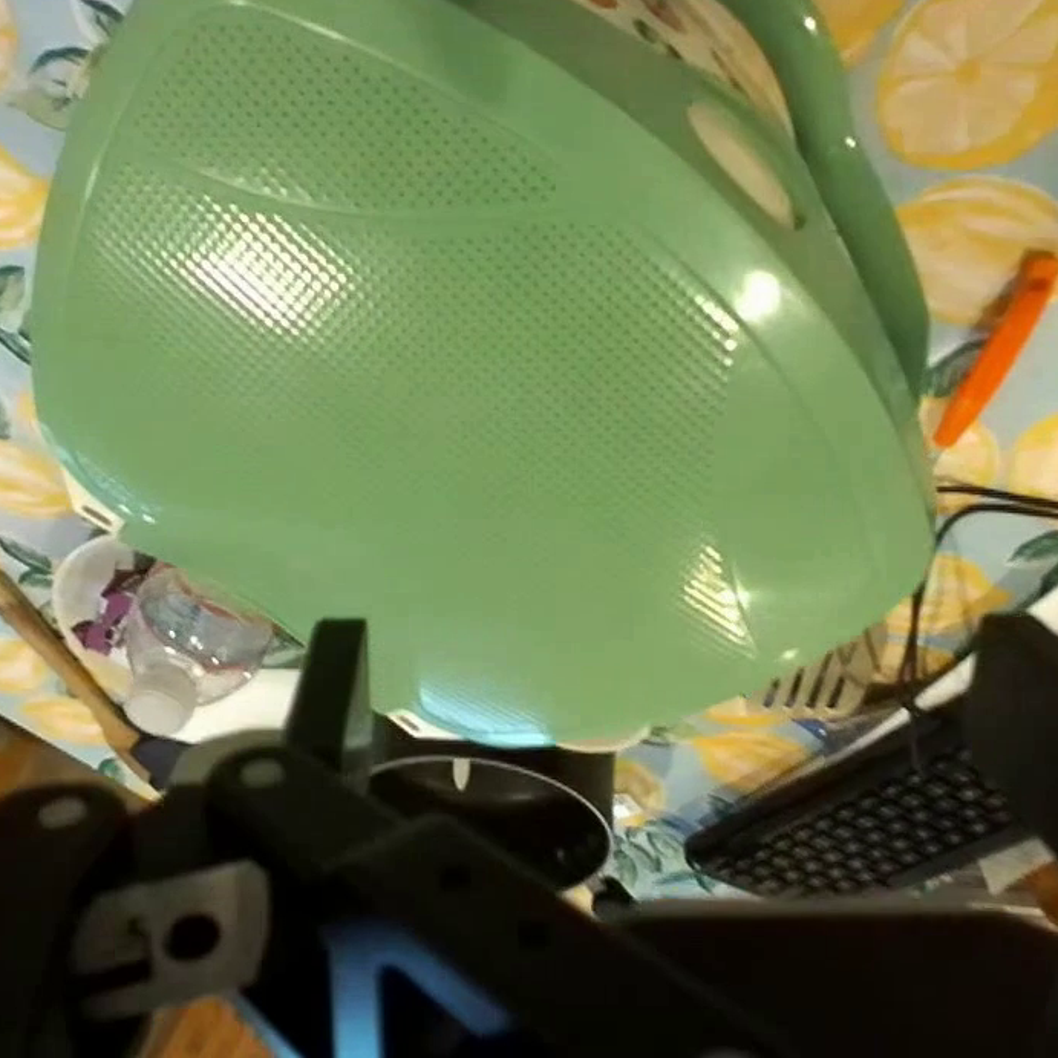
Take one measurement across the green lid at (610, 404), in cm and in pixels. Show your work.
Physical size ≈ 25.8 cm
Endpoints: (54, 179), (931, 535)
Apparent size = √((931 - 54)² + (535 - 179)²) = 947 px
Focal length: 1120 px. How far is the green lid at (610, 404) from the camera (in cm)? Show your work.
Distance from the camera = focal length · physical size / apparent size = 1120 · 25.8 / 947 = 30.5 cm
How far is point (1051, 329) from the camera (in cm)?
49.8
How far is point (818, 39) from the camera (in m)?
0.366
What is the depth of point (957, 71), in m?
0.449
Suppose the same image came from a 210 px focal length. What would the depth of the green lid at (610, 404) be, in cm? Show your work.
Distance from the camera = focal length · physical size / apparent size = 210 · 25.8 / 947 = 5.7 cm
